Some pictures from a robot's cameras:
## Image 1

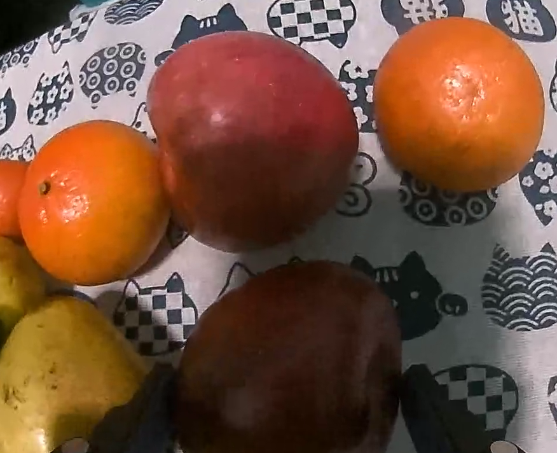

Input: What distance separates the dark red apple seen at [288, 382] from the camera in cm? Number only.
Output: 8.4
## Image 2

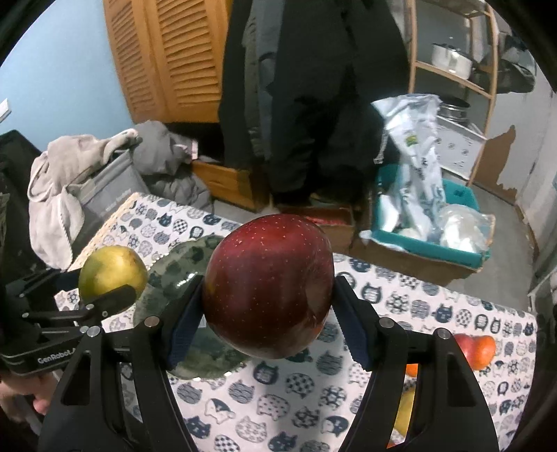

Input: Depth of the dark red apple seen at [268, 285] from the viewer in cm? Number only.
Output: 8.6
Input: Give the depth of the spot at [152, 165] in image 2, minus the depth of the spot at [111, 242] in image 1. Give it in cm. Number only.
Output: 58.7
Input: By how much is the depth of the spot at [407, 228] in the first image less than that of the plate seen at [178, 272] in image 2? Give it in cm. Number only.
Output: 24.1
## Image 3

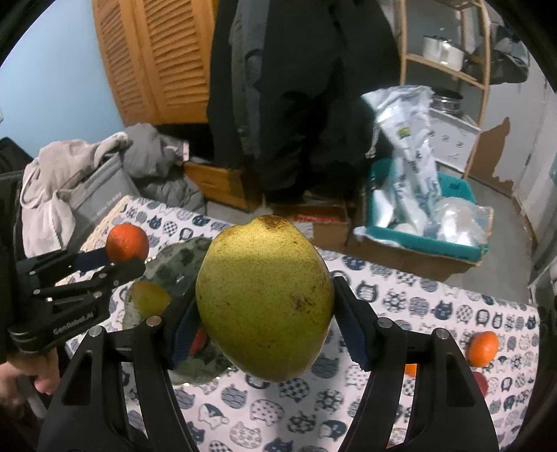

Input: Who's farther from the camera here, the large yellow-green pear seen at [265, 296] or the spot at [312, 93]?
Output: spot at [312, 93]
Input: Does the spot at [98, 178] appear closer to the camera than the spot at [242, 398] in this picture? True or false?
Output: false
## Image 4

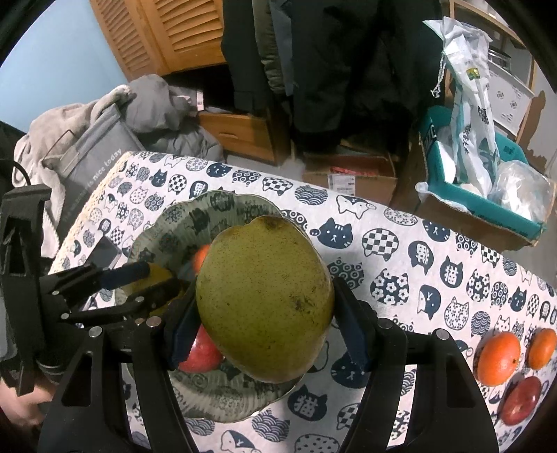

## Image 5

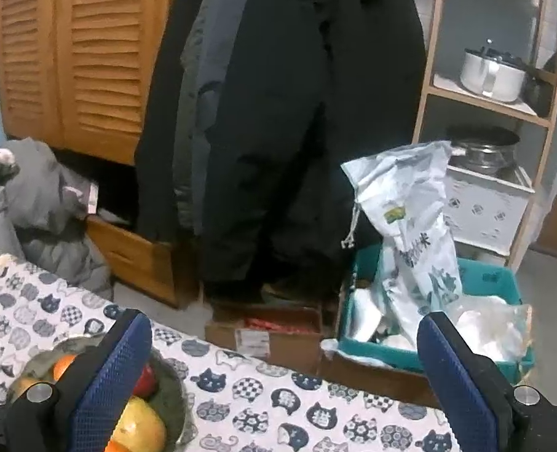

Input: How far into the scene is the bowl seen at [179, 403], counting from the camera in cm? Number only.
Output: 40.5
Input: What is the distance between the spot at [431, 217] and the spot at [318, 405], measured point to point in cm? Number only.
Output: 40.5
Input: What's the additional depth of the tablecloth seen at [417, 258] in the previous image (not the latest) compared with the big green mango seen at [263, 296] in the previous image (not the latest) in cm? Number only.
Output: 10.7
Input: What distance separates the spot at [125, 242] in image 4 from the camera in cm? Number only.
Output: 30.6
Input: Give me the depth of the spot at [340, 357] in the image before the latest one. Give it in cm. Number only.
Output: 15.9
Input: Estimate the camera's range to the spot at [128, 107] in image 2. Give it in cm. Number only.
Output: 86.3
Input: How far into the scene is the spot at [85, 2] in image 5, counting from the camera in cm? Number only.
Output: 69.6
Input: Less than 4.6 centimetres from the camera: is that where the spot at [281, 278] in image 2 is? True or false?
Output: false
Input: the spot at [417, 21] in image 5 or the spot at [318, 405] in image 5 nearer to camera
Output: spot at [318, 405] in image 5
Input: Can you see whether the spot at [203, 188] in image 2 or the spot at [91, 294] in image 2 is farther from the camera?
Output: spot at [203, 188] in image 2
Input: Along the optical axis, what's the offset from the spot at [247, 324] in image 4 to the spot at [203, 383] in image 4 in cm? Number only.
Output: 11.0
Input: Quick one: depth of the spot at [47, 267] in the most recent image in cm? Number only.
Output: 87.8
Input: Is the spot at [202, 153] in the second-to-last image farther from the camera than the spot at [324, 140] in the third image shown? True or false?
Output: true
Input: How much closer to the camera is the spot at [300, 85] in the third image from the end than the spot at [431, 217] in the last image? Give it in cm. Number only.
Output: 29.2
